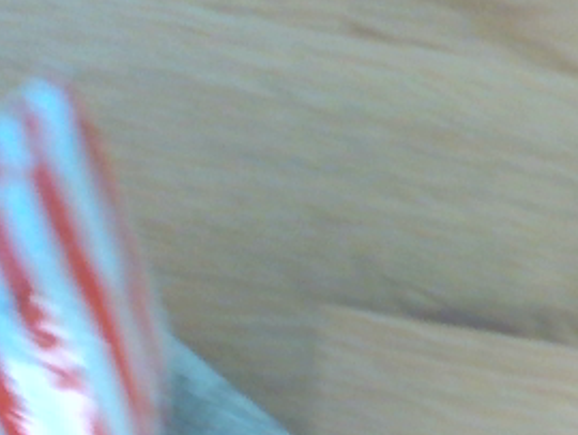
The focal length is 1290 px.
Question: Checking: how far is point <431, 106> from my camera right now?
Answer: 24.5 centimeters

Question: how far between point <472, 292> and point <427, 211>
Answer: 1.7 centimeters

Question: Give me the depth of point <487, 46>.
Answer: 24.7 centimeters

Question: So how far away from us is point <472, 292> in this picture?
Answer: 23.8 centimeters

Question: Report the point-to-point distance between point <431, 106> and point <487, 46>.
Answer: 1.6 centimeters

